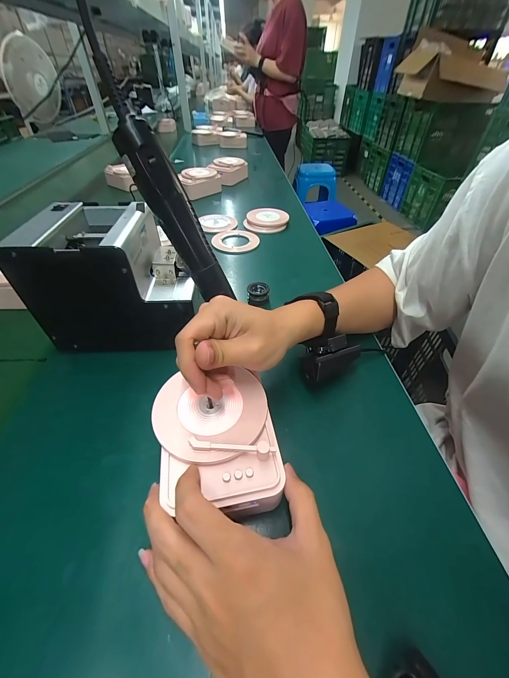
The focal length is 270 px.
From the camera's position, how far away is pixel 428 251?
0.29 m

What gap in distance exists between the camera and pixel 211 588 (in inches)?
6.18

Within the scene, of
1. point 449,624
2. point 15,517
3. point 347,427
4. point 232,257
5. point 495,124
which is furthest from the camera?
point 495,124

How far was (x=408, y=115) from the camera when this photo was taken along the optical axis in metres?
2.07

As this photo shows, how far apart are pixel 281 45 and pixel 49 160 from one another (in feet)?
4.66

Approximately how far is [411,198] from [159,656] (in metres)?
2.63

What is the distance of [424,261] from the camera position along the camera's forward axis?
0.986ft

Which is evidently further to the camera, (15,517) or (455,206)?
(455,206)

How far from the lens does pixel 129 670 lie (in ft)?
0.56

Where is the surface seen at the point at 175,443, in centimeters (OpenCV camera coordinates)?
(-6.6, 8.7, 22.4)

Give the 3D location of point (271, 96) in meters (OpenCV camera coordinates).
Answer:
(0.090, -1.280, 1.428)

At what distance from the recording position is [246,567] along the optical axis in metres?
0.16

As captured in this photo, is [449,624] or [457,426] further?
[457,426]

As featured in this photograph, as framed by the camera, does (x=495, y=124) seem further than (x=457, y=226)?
Yes

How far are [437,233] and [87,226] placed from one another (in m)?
0.42

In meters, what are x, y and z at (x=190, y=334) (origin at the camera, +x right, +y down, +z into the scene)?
(-0.049, -0.004, 0.206)

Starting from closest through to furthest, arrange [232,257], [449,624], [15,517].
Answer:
[449,624]
[15,517]
[232,257]

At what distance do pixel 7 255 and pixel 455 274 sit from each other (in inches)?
17.48

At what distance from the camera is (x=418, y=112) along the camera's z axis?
2019 millimetres

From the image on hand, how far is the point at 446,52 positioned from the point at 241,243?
2230mm

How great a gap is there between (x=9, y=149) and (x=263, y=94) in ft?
4.10

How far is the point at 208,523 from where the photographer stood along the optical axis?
6.47 inches

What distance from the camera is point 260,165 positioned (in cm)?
99.2
